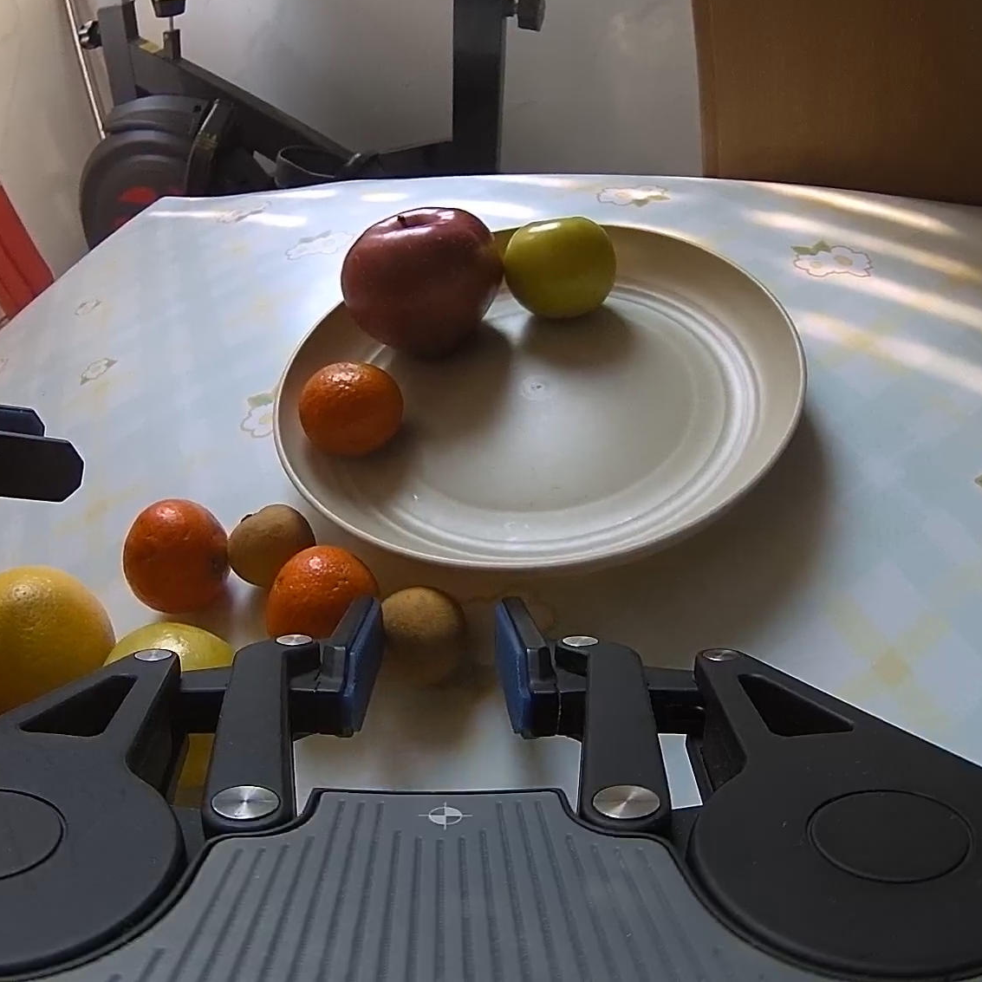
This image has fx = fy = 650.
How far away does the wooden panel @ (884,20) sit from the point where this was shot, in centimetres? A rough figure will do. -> 27cm
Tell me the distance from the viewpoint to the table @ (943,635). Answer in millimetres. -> 144mm
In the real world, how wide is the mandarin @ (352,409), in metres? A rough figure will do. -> 0.04m
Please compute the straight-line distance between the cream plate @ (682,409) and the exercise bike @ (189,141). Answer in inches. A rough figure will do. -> 37in
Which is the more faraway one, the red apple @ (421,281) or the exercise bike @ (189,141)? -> The exercise bike
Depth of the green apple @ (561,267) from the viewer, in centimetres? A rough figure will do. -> 26cm
